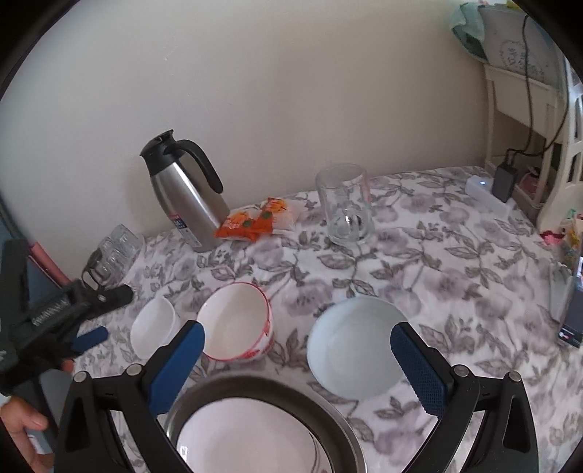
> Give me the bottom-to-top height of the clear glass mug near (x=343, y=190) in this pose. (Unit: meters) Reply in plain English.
It's 0.109 metres tall.
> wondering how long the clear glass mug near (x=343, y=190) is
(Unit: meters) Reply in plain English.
Roughly 0.128 metres.
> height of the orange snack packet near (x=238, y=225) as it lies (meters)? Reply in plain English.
It stands 0.041 metres high.
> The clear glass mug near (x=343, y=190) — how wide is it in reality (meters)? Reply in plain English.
About 0.075 metres, judging by the image.
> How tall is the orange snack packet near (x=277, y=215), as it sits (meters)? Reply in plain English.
I'd say 0.039 metres.
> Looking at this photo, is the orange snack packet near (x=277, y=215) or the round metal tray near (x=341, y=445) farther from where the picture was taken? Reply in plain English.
The orange snack packet is the more distant one.
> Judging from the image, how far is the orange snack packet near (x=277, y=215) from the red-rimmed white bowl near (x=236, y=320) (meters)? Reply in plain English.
~0.205 metres
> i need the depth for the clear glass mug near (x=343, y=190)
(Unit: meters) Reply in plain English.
I'd say 0.294 metres.
